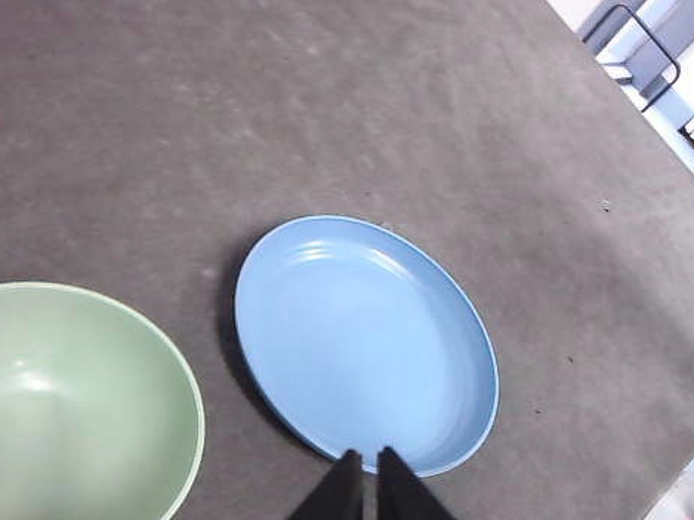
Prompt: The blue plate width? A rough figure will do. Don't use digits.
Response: One hundred ninety-eight millimetres.

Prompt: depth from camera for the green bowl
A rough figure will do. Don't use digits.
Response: Three hundred forty-four millimetres.

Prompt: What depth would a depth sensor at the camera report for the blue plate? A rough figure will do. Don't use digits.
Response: Four hundred sixty-eight millimetres.

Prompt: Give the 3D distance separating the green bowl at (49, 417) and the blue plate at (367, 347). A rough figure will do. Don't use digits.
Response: Two hundred six millimetres.

